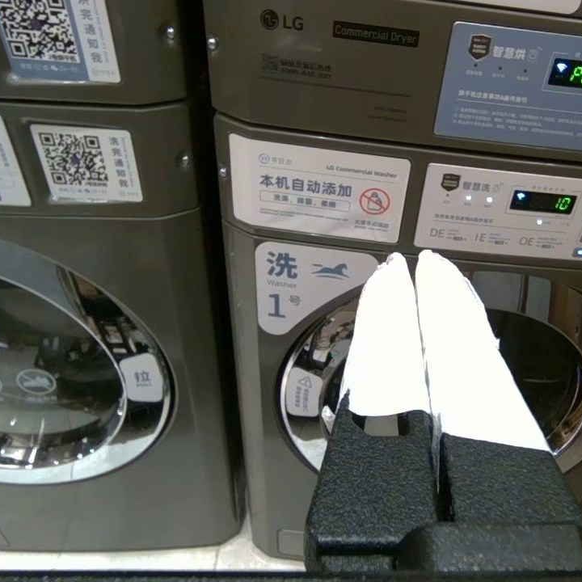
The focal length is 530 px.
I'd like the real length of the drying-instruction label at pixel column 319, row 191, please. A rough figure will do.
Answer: 19 cm, roughly.
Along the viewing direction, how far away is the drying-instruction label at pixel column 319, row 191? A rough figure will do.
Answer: The drying-instruction label at pixel column 319, row 191 sits about 57 cm away.
